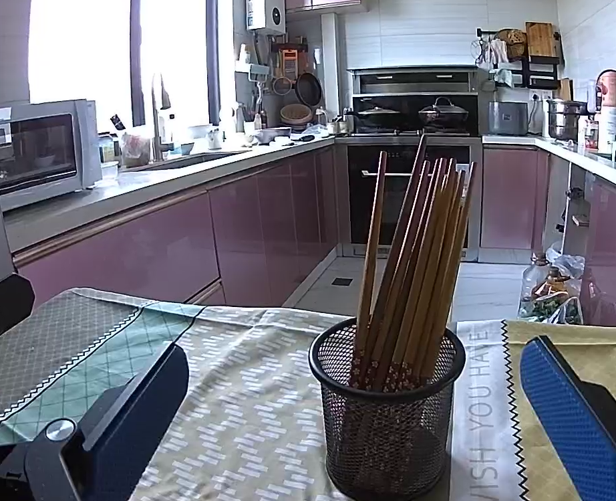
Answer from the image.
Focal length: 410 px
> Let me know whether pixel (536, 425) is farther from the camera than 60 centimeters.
No.
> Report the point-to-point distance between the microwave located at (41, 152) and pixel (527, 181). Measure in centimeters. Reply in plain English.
The vector from the microwave located at (41, 152) to pixel (527, 181) has a length of 235.3 centimeters.
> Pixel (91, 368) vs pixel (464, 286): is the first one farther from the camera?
No.
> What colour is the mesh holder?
The mesh holder is black.
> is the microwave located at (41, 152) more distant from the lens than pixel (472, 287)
No.
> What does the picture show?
It shows a kitchen seen from behind a table, where a mesh holder of chopsticks stands between two gripper fingers.
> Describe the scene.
A black mesh cup full of chopsticks stands on a patterned tablecloth, with gripper fingers on either side. Behind it is a kitchen with glossy cabinets, a stove with pans on it, and a bright window on the left. Various kitchen items sit along the counters.
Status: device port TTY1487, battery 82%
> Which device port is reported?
The reported device port is TTY1487.
